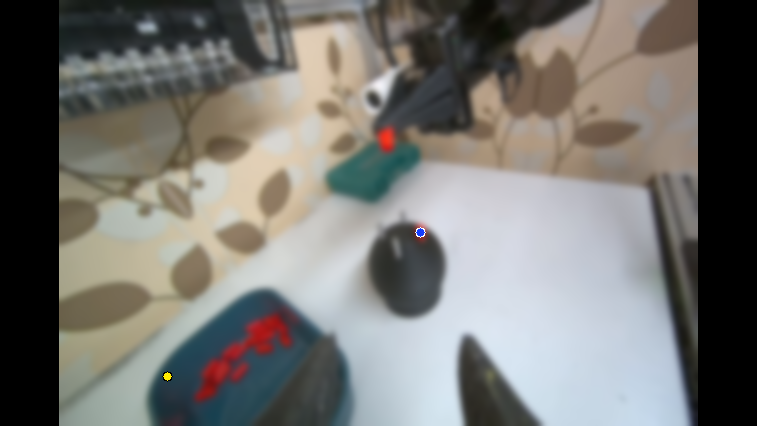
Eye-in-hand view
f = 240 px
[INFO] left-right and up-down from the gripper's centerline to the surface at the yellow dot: 11.4 in left, then 8.6 in down
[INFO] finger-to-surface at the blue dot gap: 9.0 in
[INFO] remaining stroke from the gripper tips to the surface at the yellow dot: 4.6 in
